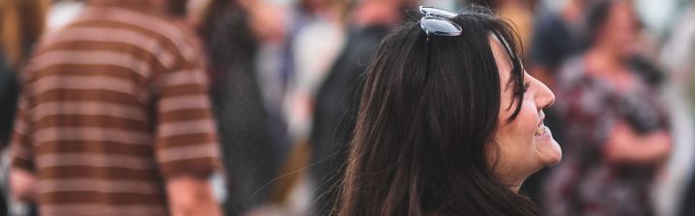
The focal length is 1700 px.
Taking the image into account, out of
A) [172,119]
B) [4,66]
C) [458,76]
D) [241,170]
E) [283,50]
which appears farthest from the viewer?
[283,50]

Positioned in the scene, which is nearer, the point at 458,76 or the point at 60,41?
the point at 458,76

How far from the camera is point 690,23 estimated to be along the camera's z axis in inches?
447

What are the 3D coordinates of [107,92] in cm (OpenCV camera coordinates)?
(-52, -3, 375)

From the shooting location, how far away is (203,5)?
26.7 ft

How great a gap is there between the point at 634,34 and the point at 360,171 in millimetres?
3826

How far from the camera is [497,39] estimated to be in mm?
2350

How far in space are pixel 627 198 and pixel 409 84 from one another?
11.3 feet

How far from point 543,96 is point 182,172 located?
148 cm

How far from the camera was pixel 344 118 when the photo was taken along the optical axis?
8.94 feet

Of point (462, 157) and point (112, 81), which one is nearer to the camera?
point (462, 157)

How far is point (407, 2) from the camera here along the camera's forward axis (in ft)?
20.8

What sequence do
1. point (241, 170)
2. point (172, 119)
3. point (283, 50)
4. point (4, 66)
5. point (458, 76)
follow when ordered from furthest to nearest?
point (283, 50) → point (241, 170) → point (4, 66) → point (172, 119) → point (458, 76)

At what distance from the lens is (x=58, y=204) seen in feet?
12.6

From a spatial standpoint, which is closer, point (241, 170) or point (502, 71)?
point (502, 71)

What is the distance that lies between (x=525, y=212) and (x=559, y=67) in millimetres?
4773

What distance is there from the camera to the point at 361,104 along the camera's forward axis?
2.47 meters

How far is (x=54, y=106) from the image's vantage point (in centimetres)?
383

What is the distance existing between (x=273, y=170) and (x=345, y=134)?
554 centimetres

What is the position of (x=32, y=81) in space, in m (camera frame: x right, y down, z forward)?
(-0.72, -0.06, 3.95)

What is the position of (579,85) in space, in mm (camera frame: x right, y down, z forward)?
(792, -76, 5787)

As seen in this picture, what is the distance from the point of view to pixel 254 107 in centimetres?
798

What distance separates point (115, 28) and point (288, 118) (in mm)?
7895
